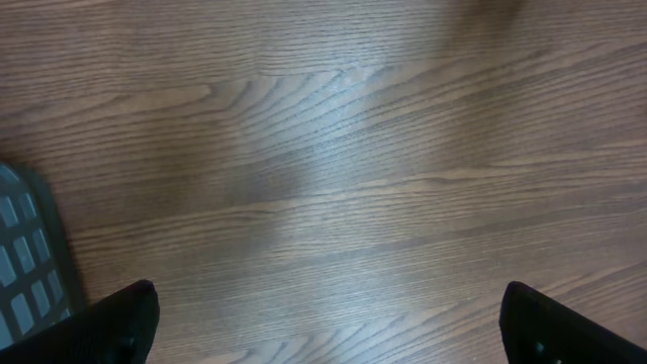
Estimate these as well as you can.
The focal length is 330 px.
camera-to-spot at pixel column 154, row 346 distance: 0.351 metres
camera-to-spot at pixel column 343, row 200 distance: 0.356 metres
camera-to-spot at pixel column 290, row 334 distance: 0.371 metres
camera-to-spot at pixel column 183, row 270 distance: 0.343 metres
camera-to-spot at pixel column 116, row 280 distance: 0.334 metres
camera-to-spot at pixel column 520, row 163 distance: 0.381 metres
depth at the spot at pixel column 81, row 328: 0.068 metres
